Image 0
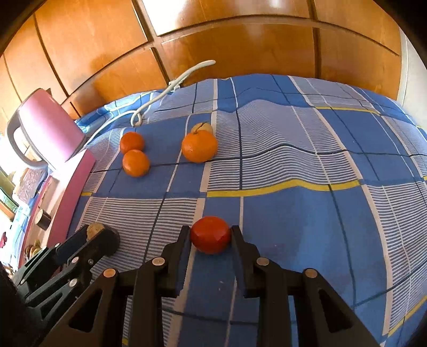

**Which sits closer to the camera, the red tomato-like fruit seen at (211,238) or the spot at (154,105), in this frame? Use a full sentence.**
The red tomato-like fruit seen at (211,238) is closer to the camera.

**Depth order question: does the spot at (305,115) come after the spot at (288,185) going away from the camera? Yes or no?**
yes

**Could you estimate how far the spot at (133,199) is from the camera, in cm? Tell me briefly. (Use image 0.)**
About 17.7 cm.

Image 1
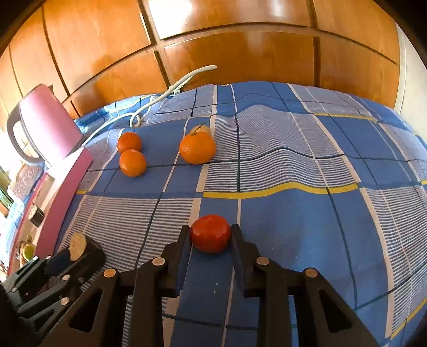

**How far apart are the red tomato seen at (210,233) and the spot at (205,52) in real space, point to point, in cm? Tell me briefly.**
They're about 39.3 cm apart.

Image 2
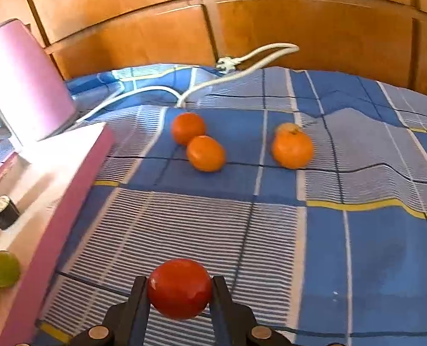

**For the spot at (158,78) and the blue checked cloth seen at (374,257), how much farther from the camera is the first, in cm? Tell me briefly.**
32.7 cm.

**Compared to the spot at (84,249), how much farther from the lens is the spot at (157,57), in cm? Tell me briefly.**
I'd say 28.8 cm.

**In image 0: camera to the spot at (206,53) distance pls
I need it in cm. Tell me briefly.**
Its depth is about 29.3 cm.

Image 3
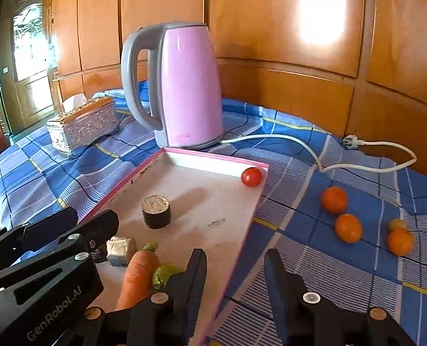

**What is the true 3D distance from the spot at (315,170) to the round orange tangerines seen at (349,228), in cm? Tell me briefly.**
Looks like 12.9 cm.

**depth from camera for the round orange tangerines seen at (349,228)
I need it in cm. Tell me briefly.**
It's roughly 23.5 cm from the lens.

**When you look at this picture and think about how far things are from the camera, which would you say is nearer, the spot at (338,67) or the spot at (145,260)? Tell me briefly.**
The spot at (145,260) is closer.

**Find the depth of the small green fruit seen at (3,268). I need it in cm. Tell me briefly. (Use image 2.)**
Close to 15.1 cm.

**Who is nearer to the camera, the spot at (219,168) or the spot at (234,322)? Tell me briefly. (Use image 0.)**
the spot at (234,322)

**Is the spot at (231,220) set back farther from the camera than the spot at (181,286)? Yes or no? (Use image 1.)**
yes

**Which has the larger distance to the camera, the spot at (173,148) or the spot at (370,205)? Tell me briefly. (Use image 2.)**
It's the spot at (173,148).

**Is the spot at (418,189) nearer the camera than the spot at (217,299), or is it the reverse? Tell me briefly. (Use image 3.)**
That would be the spot at (217,299).

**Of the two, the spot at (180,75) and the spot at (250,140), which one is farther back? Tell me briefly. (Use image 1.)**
The more distant is the spot at (180,75).

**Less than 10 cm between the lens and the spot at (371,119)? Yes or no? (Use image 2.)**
no

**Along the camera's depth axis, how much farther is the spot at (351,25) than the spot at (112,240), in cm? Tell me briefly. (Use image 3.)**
Roughly 11.2 cm farther from the camera.

